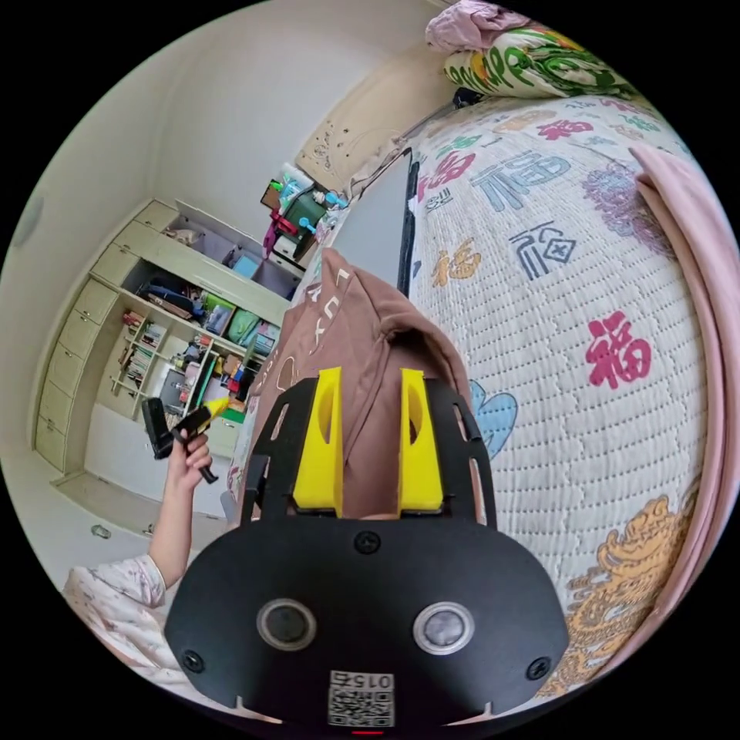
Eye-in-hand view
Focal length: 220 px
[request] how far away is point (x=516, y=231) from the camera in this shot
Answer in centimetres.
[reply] 16.7
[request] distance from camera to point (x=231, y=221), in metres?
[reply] 1.973
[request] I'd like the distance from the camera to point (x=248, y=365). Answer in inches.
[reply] 91.4
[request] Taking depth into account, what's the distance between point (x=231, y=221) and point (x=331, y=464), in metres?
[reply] 3.233
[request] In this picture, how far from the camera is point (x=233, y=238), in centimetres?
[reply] 220.8
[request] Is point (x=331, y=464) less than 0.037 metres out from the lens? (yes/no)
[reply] No.
